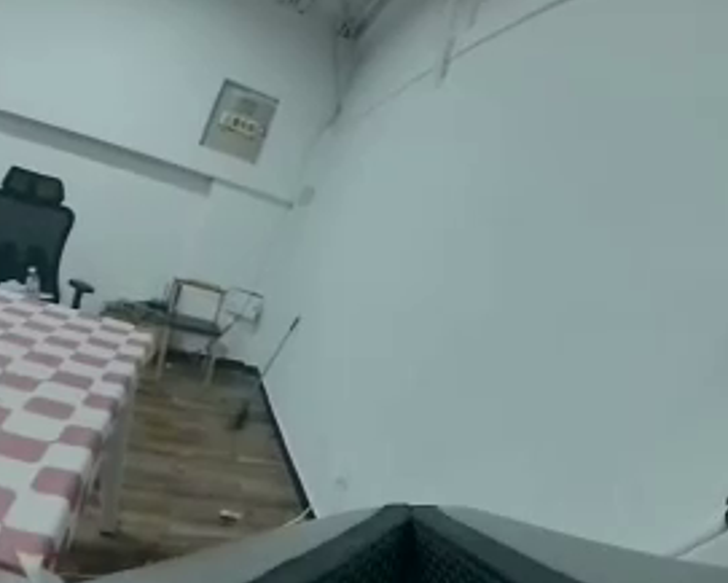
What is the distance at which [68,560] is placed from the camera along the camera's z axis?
0.99m

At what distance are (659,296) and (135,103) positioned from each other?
10.952 feet

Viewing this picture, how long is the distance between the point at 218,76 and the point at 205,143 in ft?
1.76

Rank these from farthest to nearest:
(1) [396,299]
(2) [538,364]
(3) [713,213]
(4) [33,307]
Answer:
(1) [396,299]
(4) [33,307]
(2) [538,364]
(3) [713,213]

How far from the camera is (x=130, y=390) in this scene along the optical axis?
2.826 feet

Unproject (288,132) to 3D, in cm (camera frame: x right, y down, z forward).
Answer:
(-61.2, -127.3, 316.5)

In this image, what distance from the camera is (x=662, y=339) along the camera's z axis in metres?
0.59

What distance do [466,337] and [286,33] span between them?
3.08 m

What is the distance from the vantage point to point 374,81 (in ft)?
8.35

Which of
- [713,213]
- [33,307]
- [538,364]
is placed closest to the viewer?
[713,213]

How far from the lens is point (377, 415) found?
1.38 meters

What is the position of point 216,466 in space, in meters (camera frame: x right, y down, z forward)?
(-0.737, 0.850, 1.861)

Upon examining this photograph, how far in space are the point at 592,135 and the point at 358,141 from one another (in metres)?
1.80

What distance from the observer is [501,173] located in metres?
1.13

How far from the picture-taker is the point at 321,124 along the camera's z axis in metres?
3.24

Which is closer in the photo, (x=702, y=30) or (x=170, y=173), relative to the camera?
(x=702, y=30)

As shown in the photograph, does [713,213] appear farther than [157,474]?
No

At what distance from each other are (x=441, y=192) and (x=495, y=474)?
95.6 cm

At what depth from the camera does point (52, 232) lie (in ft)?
6.44

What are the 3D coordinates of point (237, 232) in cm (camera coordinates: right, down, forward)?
(-99.5, -46.8, 315.7)

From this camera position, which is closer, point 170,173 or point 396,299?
point 396,299

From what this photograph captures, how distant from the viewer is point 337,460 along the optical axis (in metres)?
1.55

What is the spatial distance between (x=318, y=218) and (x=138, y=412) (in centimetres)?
164.4
